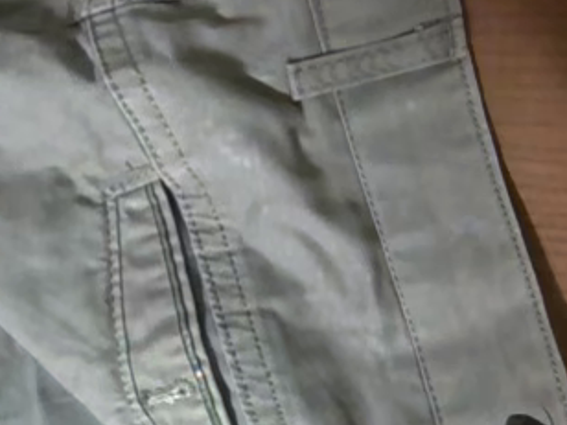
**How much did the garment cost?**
I can't tell the garment's price from the photo.

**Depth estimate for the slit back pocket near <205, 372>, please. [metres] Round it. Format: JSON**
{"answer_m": 0.20}

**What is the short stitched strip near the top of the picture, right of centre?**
It is a belt loop.

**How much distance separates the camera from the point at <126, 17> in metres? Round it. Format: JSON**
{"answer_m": 0.19}

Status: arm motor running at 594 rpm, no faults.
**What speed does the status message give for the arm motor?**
The arm motor is running at 594 rpm.

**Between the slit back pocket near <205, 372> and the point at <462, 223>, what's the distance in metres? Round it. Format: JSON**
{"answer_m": 0.10}

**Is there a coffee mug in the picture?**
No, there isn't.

